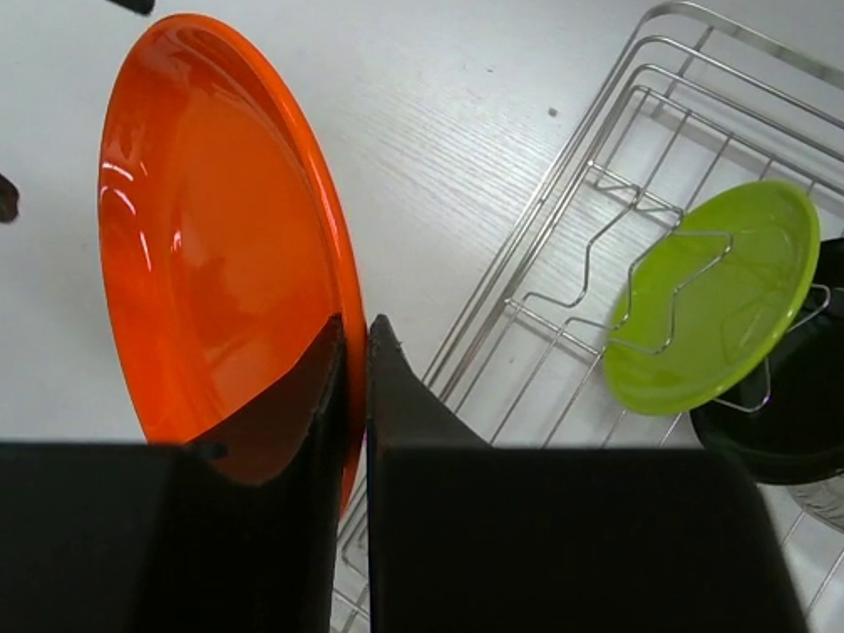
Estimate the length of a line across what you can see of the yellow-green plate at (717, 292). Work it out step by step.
True span ≈ 14.5 cm
Edge pixels: (615, 396), (809, 201)
Span in pixels = sqrt((809 - 615)^2 + (396 - 201)^2) = 275 px
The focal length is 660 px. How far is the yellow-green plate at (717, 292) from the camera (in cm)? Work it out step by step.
Depth = focal length * true span / span in pixels = 660 * 14.5 / 275 = 34.8 cm
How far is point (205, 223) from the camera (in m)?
0.211
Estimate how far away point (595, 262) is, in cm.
45.6
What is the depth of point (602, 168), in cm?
45.5
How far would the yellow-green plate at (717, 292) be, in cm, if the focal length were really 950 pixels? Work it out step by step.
Depth = focal length * true span / span in pixels = 950 * 14.5 / 275 = 50.1 cm
